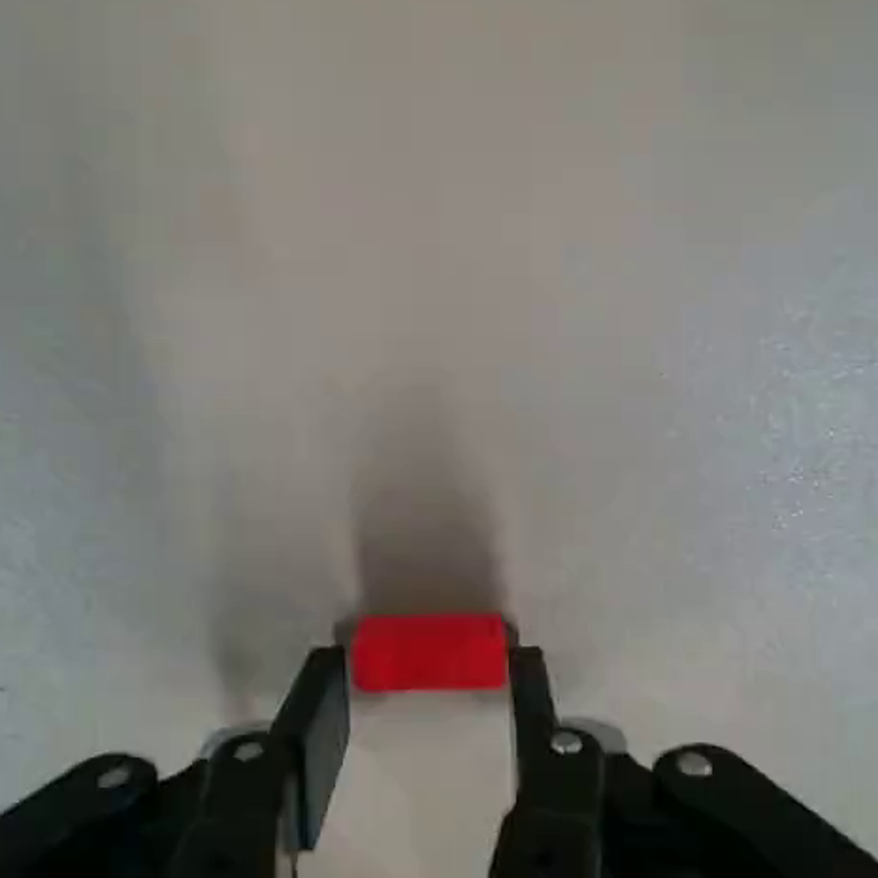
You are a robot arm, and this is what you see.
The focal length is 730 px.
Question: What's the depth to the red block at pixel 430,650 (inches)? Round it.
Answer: The depth is 6 inches.

